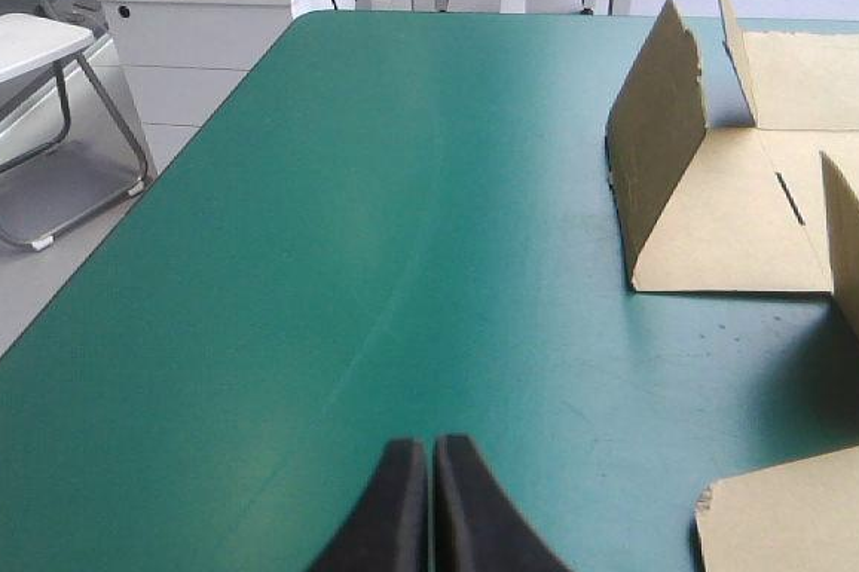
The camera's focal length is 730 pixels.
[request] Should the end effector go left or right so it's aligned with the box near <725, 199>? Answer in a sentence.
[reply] In this image, the box near <725, 199> sits on the gripper's right.
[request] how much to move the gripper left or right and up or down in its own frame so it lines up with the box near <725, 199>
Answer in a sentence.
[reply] To line the gripper up with the box near <725, 199> in its own frame, it should move 19.4 centimeters right and 3.6 centimeters down.
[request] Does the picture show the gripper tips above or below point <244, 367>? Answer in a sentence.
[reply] In the picture, the gripper tips are below point <244, 367>.
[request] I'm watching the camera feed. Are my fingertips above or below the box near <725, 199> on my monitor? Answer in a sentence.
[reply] In the image, the fingertips are below the box near <725, 199>.
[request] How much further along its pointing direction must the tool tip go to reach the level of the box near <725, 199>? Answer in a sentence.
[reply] Along the gripper's pointing direction, the box near <725, 199> lies ahead of the fingertips by 35.6 centimeters.
